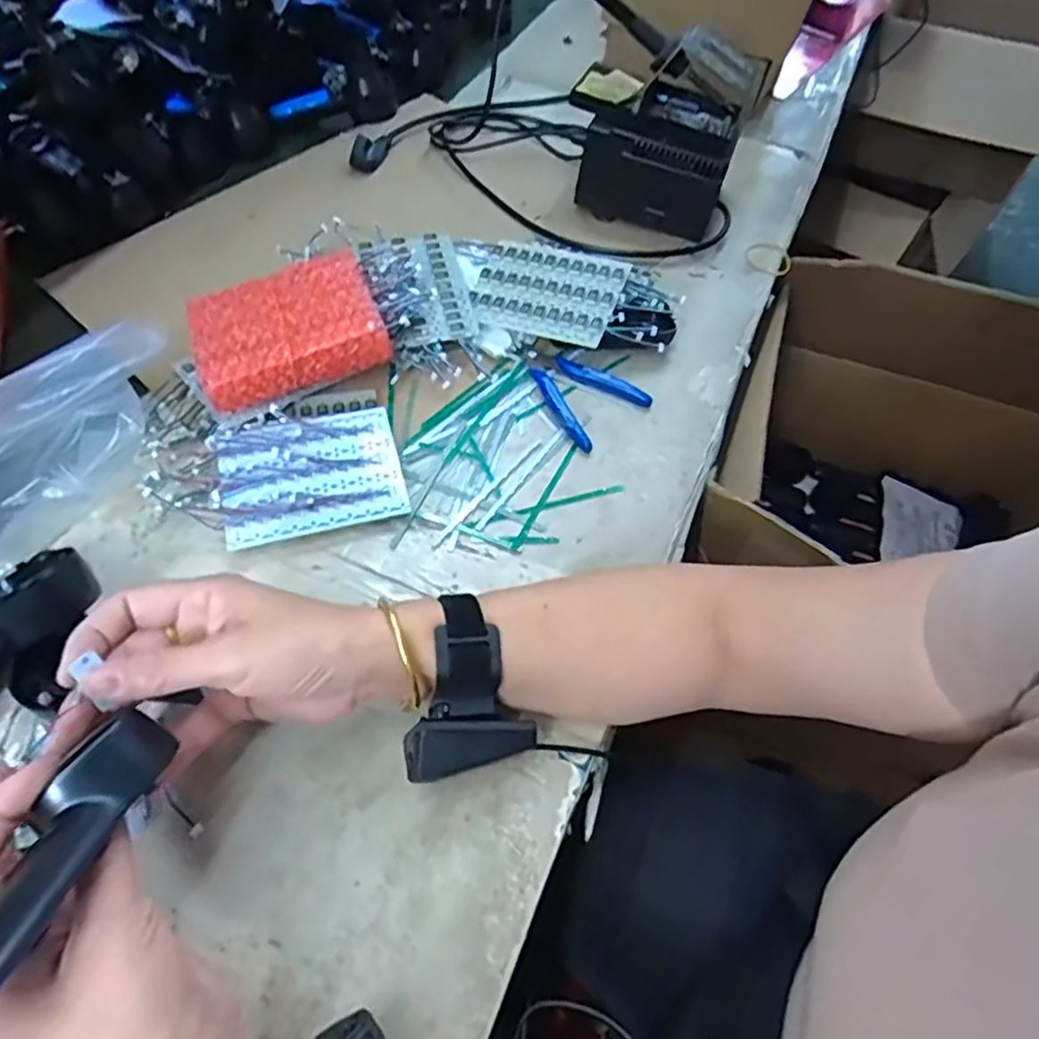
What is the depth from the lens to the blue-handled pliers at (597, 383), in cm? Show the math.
Opposite edges: (529, 364), (592, 447)
Actual span across the line of sight ≈ 8.8 cm
Span in the image = sqrt((592 - 529)^2 + (447 - 364)^2) = 104 px
Focal length ≈ 660 px
Distance = focal length * actual span / span in the image = 660 * 8.8 / 104 = 55.8 cm
